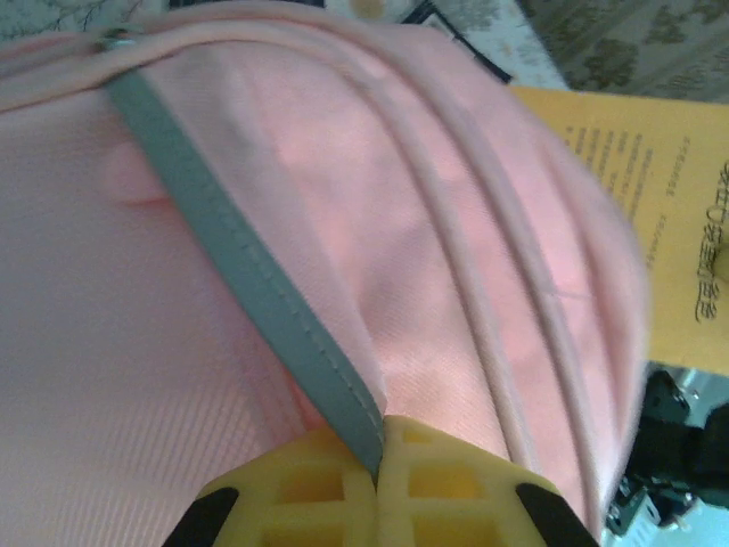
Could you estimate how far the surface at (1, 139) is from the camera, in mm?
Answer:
88
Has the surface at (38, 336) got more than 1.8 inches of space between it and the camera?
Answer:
yes
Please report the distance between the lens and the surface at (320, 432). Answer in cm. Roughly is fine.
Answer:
8
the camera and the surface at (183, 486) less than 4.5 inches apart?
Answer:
yes
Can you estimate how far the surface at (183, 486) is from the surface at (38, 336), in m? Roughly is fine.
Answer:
0.04
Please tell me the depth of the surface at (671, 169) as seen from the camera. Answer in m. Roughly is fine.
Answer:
0.24
